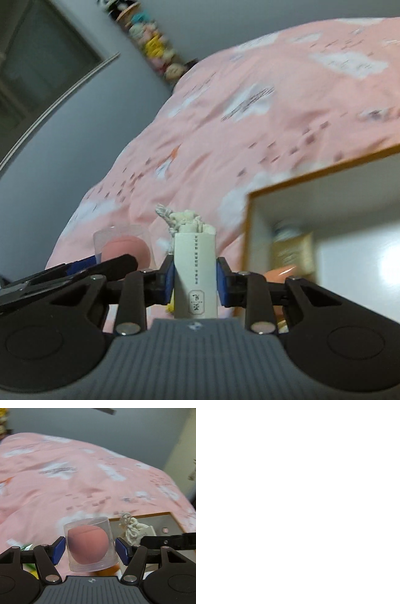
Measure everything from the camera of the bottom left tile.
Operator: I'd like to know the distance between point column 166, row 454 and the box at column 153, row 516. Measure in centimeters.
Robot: ~261.0 centimeters.
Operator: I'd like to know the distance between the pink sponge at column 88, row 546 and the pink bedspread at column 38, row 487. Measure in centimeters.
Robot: ~39.9 centimeters.
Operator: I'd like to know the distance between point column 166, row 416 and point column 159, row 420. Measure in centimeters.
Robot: ~19.8 centimeters.
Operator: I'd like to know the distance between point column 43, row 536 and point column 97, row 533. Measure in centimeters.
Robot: ~24.3 centimeters.
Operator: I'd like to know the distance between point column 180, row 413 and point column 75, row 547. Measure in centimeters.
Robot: ~304.3 centimeters.
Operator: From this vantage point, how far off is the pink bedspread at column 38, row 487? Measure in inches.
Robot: ~17.7 inches.
